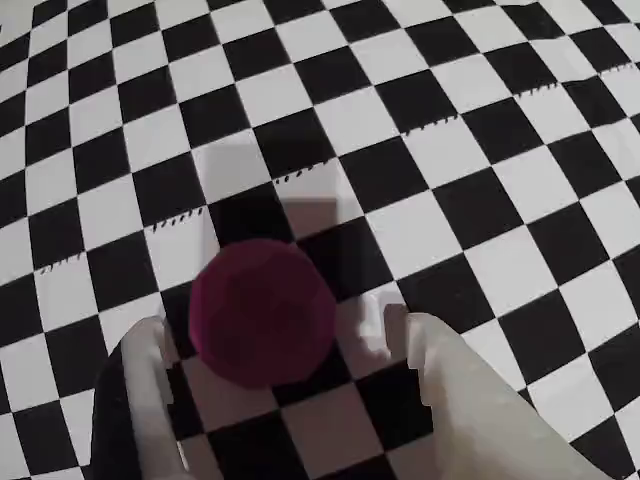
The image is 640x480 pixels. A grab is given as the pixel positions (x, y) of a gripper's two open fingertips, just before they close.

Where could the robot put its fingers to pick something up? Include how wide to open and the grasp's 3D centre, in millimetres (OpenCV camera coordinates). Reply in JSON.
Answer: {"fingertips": [[175, 386], [366, 272]], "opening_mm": 56, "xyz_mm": [-22, 23, 129]}

